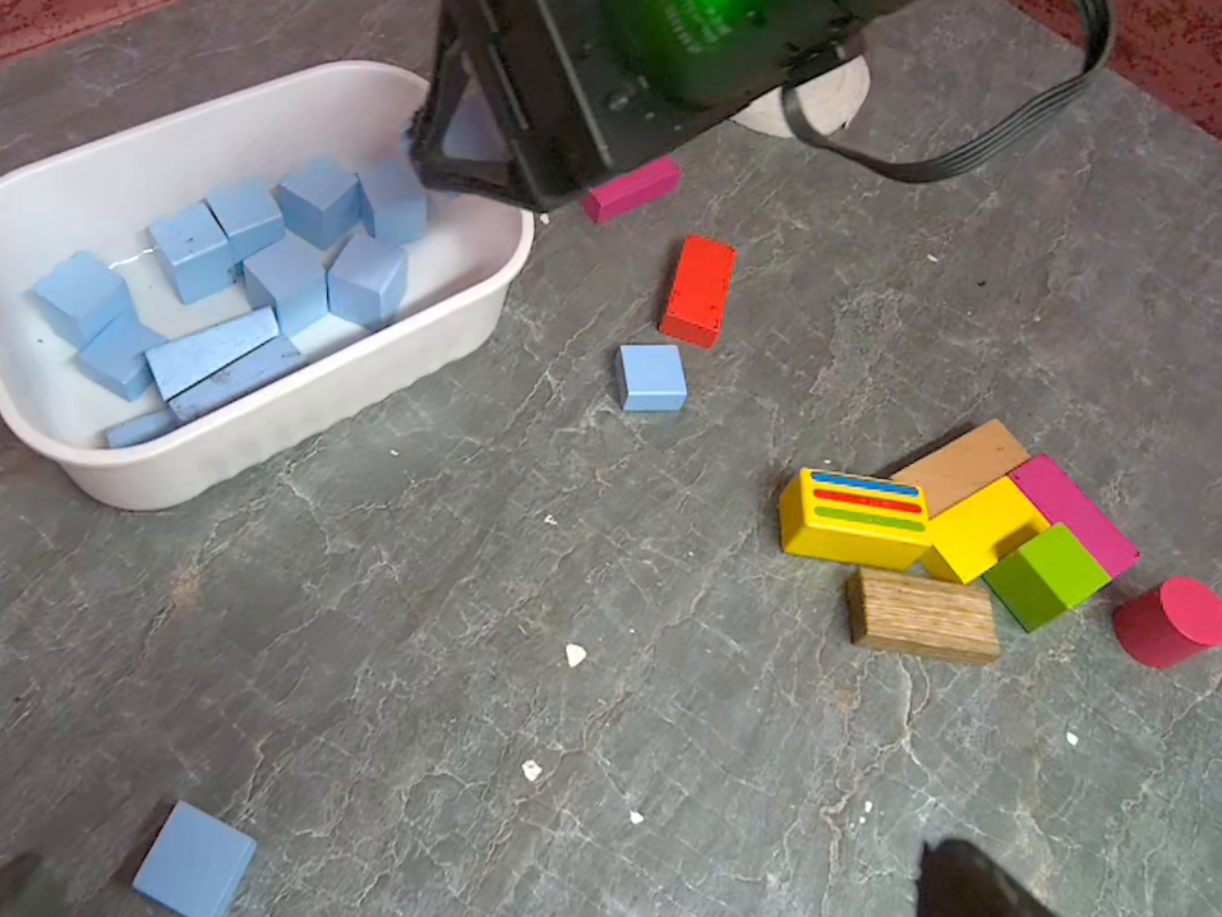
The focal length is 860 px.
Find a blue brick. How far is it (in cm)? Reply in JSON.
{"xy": [81, 293], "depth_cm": 40.4}
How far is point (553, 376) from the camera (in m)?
0.443
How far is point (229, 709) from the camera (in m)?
0.343
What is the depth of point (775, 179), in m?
0.536
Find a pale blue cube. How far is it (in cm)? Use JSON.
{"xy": [318, 192], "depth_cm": 45.2}
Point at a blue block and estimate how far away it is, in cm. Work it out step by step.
Position in the image: (190, 872)
Endpoints: (155, 842), (236, 887)
Size in the image = √((236 − 155)² + (887 − 842)²) = 93 px
True size ≈ 3.2 cm
Distance = focal length × true size ÷ size in the image = 860 × 3.2 ÷ 93 = 29.6 cm
